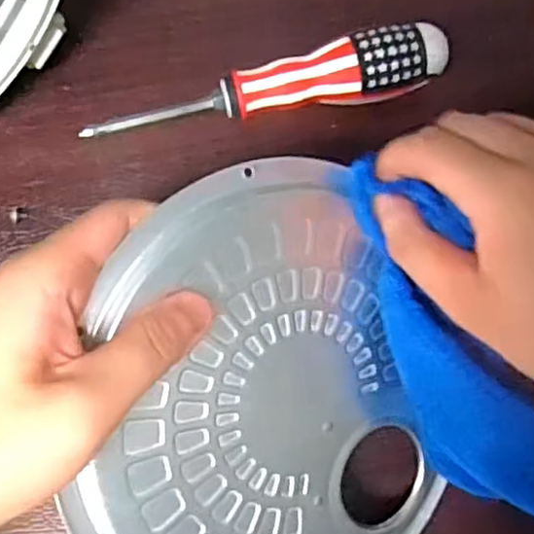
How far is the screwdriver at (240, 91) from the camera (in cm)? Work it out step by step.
Edge pixels: (82, 129), (448, 54)
Actual size across the line of sight ≈ 18.5 cm
Apparent size = √((448 − 82)² + (129 − 54)²) = 374 px
Focal length ≈ 680 px
Distance = focal length × actual size ÷ apparent size = 680 × 18.5 ÷ 374 = 33.6 cm
